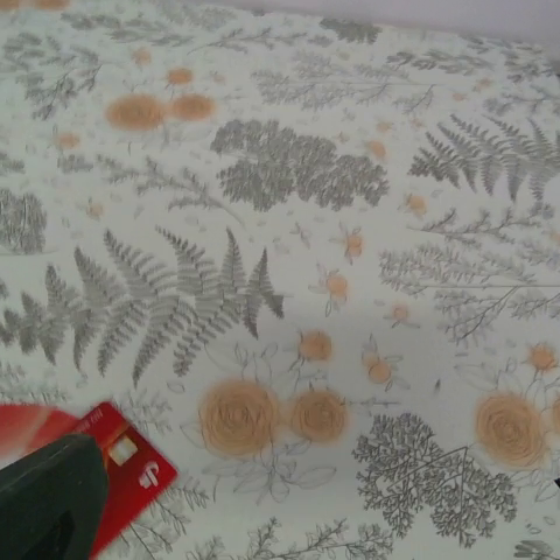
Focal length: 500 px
Determine how far the end effector tips are from the red card at (x=139, y=469).
a: 8cm
b: 36cm
c: 17cm
d: 4cm
-> c: 17cm
